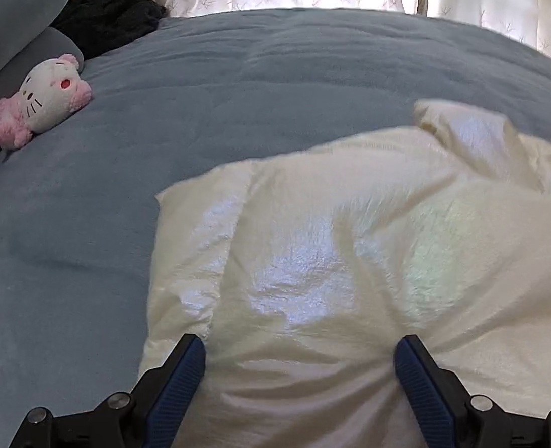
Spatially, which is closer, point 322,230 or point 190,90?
point 322,230

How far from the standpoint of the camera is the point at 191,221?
0.157 m

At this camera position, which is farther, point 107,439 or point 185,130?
point 185,130

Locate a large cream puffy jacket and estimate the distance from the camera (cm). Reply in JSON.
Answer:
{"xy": [373, 281], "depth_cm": 12.2}

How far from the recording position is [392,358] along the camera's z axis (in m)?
0.103

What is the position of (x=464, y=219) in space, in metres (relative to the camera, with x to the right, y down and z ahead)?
(0.095, -0.005, 0.136)

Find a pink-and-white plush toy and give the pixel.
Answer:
(44,101)

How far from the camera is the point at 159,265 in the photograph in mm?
144

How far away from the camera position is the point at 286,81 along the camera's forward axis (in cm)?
40.3

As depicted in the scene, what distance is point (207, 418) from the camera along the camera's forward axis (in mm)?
96

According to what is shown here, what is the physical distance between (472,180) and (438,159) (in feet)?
0.111

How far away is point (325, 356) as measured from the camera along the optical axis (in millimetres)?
105

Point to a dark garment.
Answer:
(106, 19)

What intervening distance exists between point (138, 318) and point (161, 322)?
8.3 centimetres

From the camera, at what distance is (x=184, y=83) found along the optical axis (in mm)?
443

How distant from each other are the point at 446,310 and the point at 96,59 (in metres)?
1.021

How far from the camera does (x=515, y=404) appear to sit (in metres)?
0.078

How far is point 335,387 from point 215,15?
3.591ft

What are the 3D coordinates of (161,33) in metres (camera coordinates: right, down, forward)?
(-0.354, -0.590, 0.777)

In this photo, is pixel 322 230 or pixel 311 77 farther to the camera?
pixel 311 77

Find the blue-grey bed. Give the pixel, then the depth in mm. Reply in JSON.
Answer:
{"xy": [246, 84], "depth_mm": 408}
